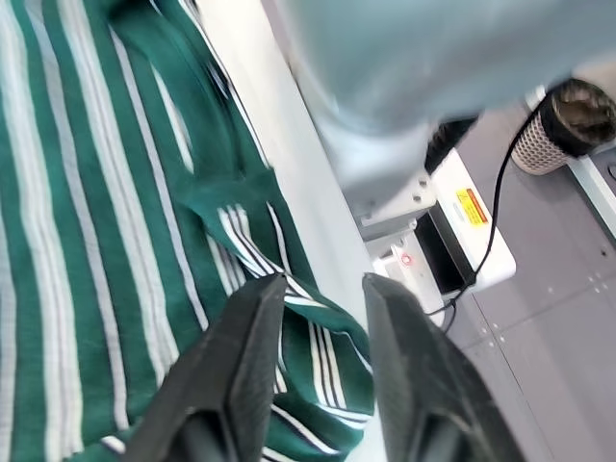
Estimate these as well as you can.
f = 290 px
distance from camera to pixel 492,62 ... 106 millimetres
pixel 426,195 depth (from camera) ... 332 millimetres
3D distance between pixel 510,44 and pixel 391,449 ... 130 millimetres
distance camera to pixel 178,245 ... 158 millimetres
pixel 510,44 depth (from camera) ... 99 millimetres
